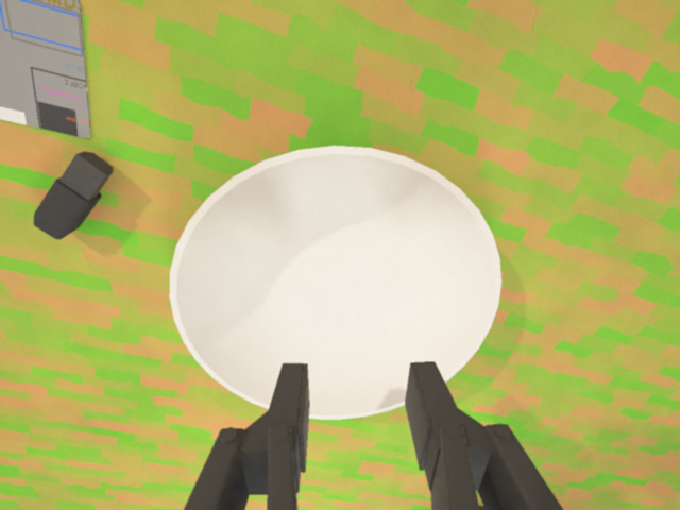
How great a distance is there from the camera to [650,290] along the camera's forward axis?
209 millimetres

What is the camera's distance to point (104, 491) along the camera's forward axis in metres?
0.28

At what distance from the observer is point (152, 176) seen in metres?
0.16

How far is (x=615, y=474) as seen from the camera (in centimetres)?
30.7

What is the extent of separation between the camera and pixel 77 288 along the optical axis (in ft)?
0.62

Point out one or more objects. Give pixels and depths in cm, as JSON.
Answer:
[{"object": "bowl", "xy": [335, 277], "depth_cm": 18.9}, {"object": "plug", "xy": [72, 196], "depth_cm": 15.2}]

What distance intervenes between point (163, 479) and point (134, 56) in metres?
0.31

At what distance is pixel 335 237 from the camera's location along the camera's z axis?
0.18 meters

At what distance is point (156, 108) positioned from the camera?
0.487 ft

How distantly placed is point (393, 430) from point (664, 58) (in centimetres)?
26.9

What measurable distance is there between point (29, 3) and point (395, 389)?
244 mm

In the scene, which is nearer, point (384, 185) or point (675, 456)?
point (384, 185)

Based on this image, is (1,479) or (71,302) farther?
(1,479)

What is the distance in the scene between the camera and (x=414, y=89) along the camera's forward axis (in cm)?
15.0

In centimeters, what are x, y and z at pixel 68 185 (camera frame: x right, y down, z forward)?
(-12.1, -3.1, 15.1)

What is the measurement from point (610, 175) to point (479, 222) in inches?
3.37

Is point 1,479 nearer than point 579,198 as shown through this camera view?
No

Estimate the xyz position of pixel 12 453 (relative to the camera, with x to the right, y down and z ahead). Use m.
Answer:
(-0.245, 0.148, 0.253)
